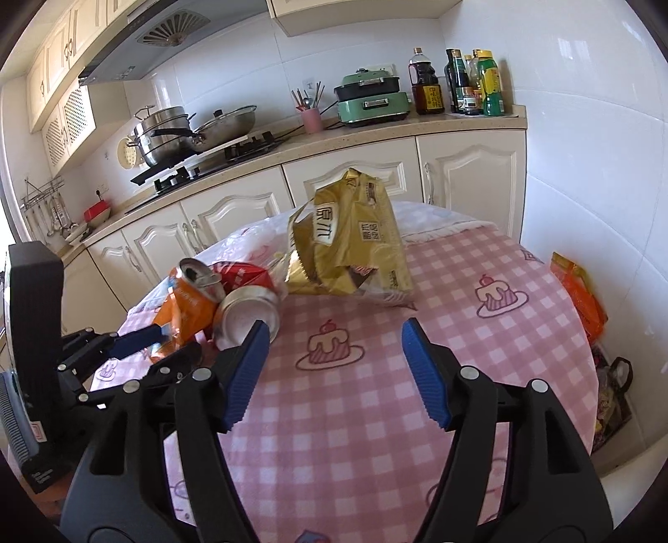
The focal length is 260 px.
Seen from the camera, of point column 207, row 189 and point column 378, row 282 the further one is point column 207, row 189.
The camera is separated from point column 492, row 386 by 2.5 in.
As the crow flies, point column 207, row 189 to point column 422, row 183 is 27.3 in.
